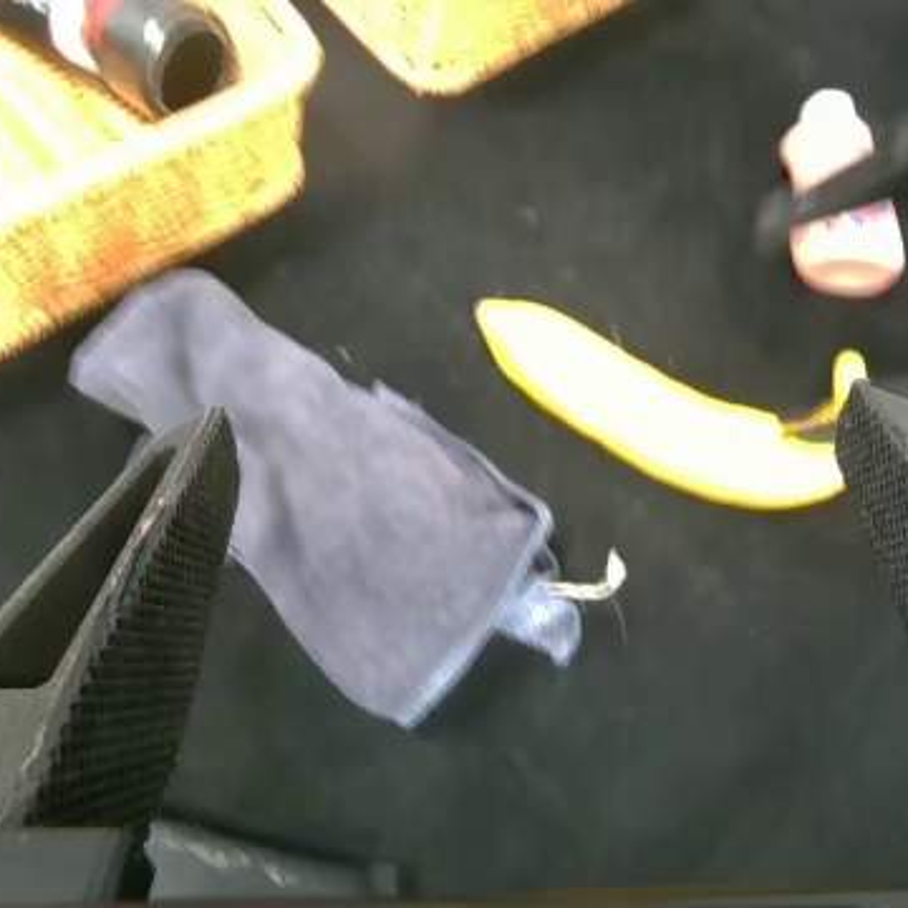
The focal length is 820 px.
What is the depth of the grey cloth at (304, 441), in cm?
27.7
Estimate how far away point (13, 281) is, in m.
0.276
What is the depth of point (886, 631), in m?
0.340
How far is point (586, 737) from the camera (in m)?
0.292
